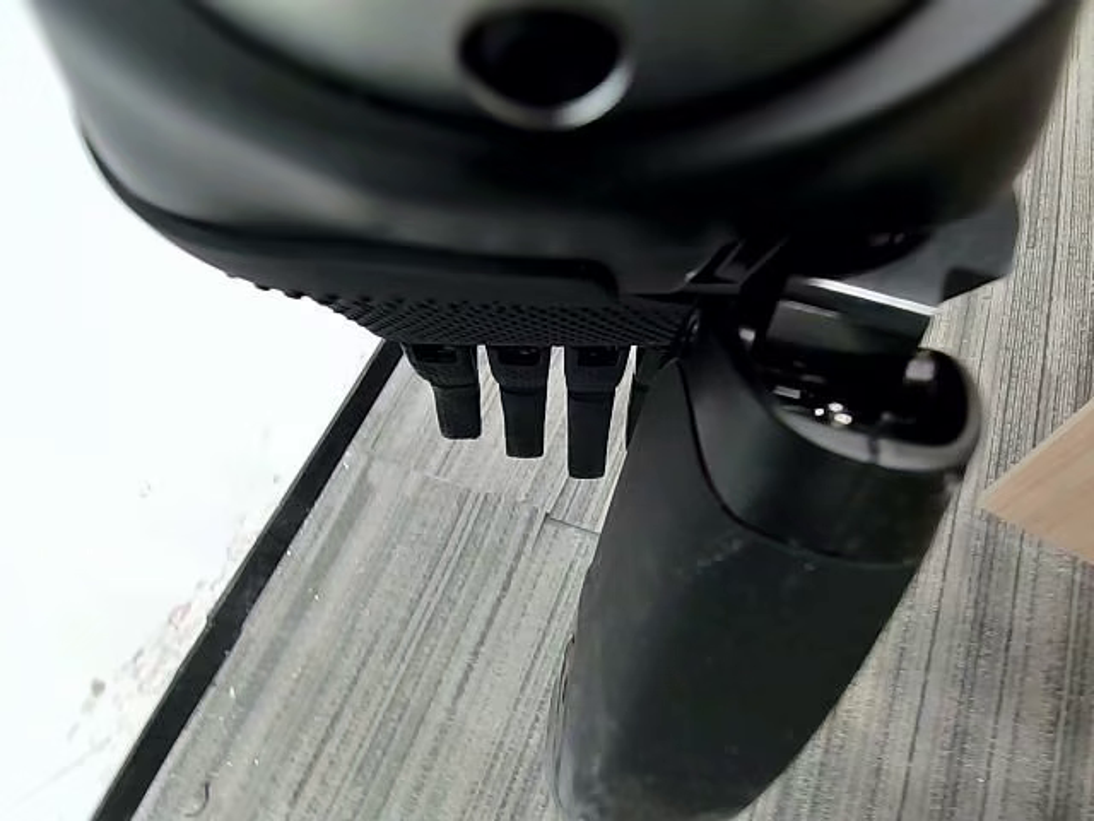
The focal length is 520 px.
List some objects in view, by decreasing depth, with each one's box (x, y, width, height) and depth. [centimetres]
1. light wooden board: [140, 17, 954, 804], 62.3 cm
2. light wooden board: [983, 404, 111, 157], 43.4 cm

